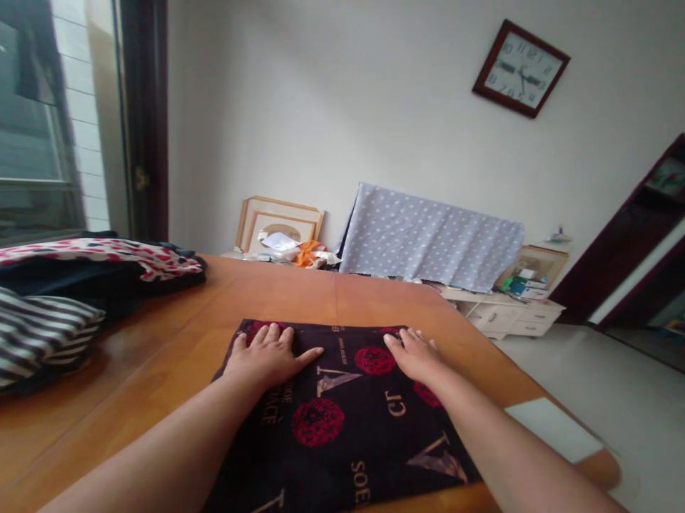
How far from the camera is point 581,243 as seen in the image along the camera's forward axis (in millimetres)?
1899

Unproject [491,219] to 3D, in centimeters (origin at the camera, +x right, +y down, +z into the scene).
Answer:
(106.4, -35.5, 147.4)

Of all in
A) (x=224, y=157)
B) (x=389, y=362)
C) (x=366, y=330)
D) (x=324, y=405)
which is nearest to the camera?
(x=324, y=405)

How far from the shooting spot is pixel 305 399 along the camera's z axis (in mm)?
334

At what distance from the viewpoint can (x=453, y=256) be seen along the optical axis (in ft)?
5.177

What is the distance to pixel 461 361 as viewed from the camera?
468 millimetres

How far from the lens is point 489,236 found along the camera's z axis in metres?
1.509

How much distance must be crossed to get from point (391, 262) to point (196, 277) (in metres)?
1.127

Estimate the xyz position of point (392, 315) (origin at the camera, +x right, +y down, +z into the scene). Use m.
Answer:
(0.149, 0.229, 0.640)

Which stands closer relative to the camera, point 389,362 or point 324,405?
point 324,405

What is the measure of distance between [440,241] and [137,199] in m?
1.670

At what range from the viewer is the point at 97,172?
1.302 metres

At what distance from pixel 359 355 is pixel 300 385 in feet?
0.411

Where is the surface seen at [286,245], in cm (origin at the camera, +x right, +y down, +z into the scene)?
(-34.2, -9.7, 155.7)

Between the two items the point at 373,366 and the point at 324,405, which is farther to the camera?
the point at 373,366

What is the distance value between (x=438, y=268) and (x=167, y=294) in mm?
1512

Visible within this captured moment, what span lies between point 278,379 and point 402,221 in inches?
50.67

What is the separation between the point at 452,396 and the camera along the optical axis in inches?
11.30

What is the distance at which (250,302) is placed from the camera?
62.4 cm

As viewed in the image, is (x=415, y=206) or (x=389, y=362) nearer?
(x=389, y=362)

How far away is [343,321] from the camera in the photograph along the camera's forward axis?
22.88 inches

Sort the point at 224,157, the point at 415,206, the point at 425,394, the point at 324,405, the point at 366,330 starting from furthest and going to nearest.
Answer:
the point at 224,157, the point at 415,206, the point at 366,330, the point at 425,394, the point at 324,405

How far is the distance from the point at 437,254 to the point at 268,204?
1210 millimetres
